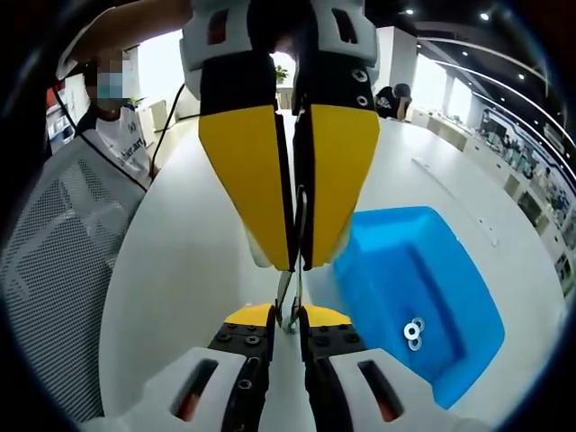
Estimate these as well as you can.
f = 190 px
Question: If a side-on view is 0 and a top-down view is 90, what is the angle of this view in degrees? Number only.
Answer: 42

